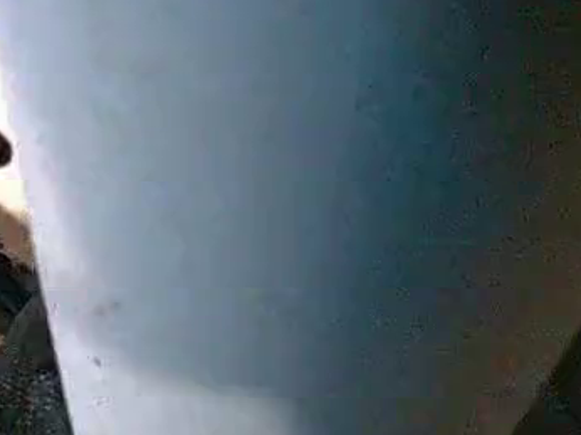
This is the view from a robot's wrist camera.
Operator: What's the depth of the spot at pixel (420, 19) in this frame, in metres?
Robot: 0.037
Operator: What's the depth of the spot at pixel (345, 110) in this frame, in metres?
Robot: 0.040
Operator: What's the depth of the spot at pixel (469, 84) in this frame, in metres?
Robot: 0.040
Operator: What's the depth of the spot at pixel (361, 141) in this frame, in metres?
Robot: 0.041
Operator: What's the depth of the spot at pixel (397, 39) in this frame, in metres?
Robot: 0.038
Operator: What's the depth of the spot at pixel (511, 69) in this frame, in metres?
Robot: 0.040
